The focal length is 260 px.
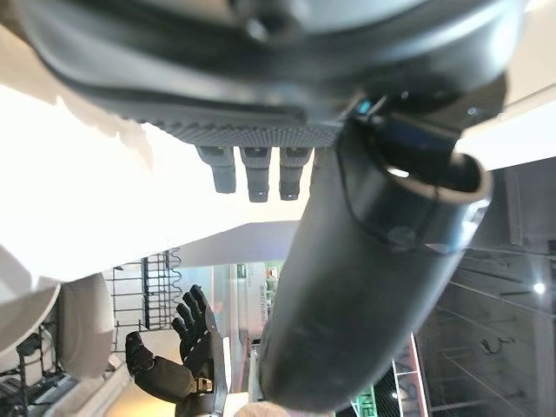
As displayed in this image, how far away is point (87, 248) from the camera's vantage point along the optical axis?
0.416 ft

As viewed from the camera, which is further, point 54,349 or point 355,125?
point 54,349

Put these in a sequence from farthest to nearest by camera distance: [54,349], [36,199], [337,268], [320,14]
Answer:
[54,349]
[36,199]
[337,268]
[320,14]

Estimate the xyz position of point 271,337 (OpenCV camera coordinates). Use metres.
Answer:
(-0.005, 0.037, 0.083)

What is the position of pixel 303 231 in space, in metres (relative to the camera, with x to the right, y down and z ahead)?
(0.004, 0.003, 0.065)

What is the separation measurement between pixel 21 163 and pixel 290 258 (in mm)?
101

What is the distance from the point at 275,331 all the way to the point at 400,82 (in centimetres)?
7.0

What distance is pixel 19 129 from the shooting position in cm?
9.1

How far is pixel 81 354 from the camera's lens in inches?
17.70

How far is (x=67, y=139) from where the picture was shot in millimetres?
112

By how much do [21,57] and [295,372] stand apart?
0.467ft

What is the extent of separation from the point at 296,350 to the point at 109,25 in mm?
80

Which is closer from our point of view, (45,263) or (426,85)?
(426,85)

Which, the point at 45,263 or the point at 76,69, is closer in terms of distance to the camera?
the point at 76,69

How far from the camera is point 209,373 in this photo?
0.429 meters

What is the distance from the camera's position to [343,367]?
73 millimetres

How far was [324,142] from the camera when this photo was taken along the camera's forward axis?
2.70 inches

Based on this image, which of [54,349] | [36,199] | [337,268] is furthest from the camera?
[54,349]

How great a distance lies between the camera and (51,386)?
1.409 ft

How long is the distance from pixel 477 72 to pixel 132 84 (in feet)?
0.204

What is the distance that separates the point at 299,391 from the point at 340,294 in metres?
0.048

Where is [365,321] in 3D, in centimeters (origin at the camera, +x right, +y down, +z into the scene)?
(1.8, 2.4, 6.3)

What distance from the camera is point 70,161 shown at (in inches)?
4.52
